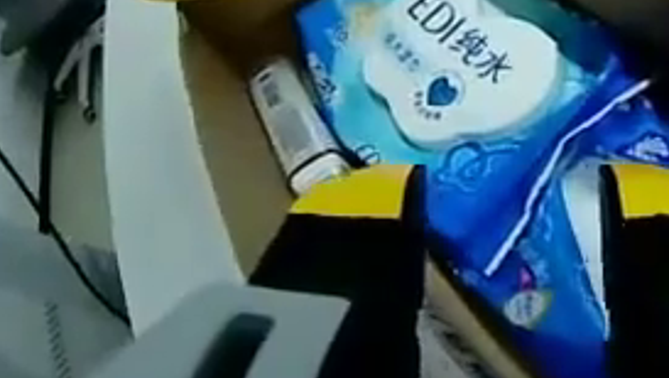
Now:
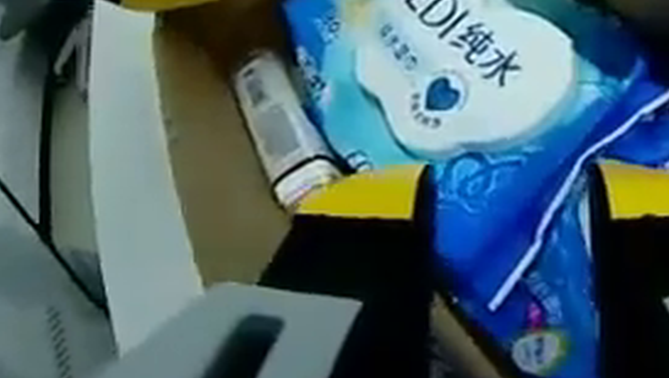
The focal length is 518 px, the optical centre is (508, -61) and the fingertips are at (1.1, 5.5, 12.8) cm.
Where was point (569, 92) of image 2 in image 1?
[554, 87]
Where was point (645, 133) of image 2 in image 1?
[620, 120]
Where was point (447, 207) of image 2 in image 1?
[446, 189]
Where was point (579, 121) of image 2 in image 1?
[563, 112]
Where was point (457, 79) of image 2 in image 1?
[455, 78]
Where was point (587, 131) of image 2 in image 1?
[568, 119]
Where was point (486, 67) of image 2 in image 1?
[481, 67]
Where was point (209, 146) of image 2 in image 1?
[232, 138]
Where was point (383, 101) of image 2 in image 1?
[389, 100]
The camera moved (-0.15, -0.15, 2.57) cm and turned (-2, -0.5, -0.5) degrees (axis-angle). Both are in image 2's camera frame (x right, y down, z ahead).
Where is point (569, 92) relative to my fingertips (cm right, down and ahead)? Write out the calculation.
Match in image 1: (554, 87)
Lens distortion: small
Without the rotation = (554, 87) rotated by (2, 0.5, 0.5) degrees = (557, 68)
Disparity in y = 68 - 92 = -24 px
Pixels from centre = 68 - (-61) = 129 px
Depth = (focal length * move down - pixels from centre * move ahead) / disparity = (518 * (-0.15) - 129 * 2.57) / (-24) = (-77.7 - 331.53) / (-24) = -409.23 / (-24) = 17.1 cm
Right of the camera: about 2.1 cm
Down from the camera: about 5.2 cm
Offset = (right, down, depth) - fingertips = (2.1, 5.2, 17.1) - (1.1, 5.5, 12.8) = (1.0, -0.3, 4.3) cm
Between the fingers? no
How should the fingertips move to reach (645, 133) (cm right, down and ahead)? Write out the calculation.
Match in image 1: (620, 120)
Lens distortion: too large to triangulate
Estimated depth: about 14.1 cm
Right of the camera: about 4.0 cm
Down from the camera: about 5.7 cm
Offset = (right, down, depth) - fingertips = (4.0, 5.7, 14.1) - (1.1, 5.5, 12.8) = (2.9, 0.2, 1.3) cm
Between the fingers? maybe
